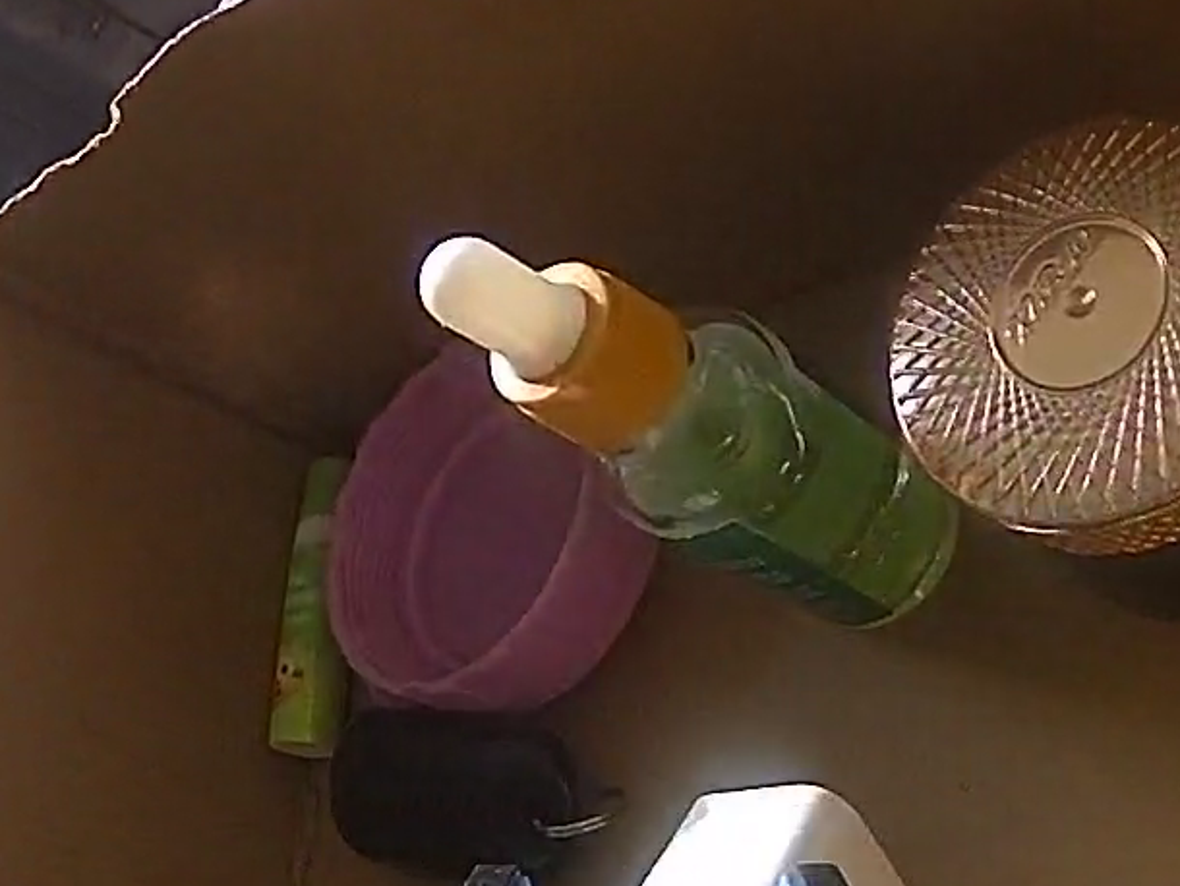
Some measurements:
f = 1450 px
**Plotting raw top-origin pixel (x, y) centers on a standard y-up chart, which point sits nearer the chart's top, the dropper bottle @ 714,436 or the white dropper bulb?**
the dropper bottle

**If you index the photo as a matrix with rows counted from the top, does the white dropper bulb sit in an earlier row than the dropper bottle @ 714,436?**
yes

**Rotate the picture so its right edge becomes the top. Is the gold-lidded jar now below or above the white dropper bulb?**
above

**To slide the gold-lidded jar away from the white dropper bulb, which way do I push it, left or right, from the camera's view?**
right

